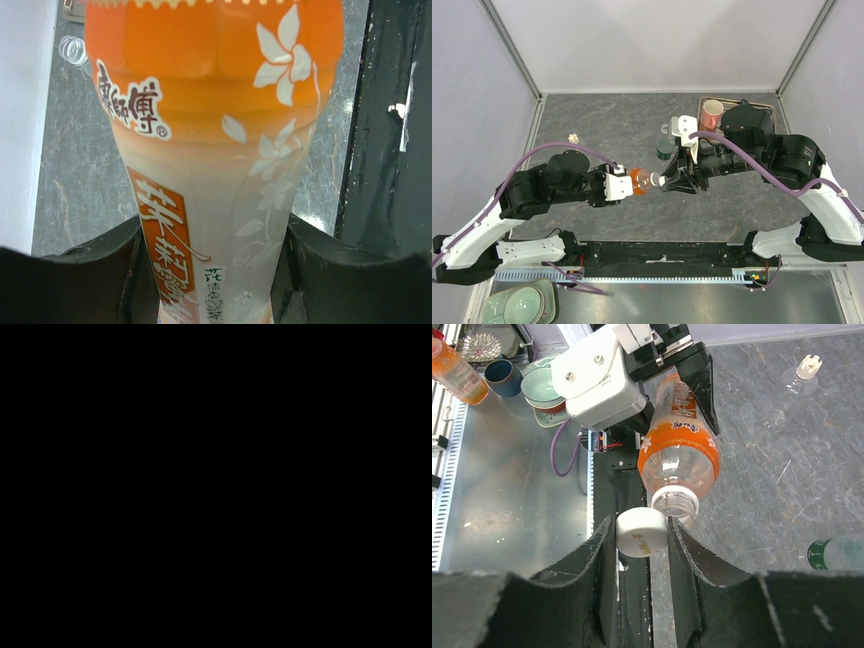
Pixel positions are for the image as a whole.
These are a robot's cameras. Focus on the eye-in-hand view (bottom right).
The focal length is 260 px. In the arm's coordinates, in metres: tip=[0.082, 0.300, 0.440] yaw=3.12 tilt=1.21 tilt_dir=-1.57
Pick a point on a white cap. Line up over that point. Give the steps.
White cap: pixel (642, 531)
Where the gripper would land: (643, 523)
Offset right in the image ~ 0.001 m
Offset up in the image ~ -0.008 m
Image right, in the arm's axes = (cos(yaw), sin(yaw)) = (cos(3.12), sin(3.12)) = (-1.000, 0.022)
Image up, in the arm's axes = (-sin(yaw), cos(yaw)) = (-0.022, -1.000)
Move = offset right * image right + offset up * image up = 0.001 * (-1.000, 0.022) + (-0.008) * (-0.022, -1.000) = (-0.001, 0.008) m
New position = tip + move = (0.082, 0.300) + (-0.001, 0.008) = (0.081, 0.308) m
Length of the move = sqrt((-0.001)**2 + 0.008**2) = 0.008 m
Already lined up (within 0.02 m)? 0.008 < 0.02, so yes
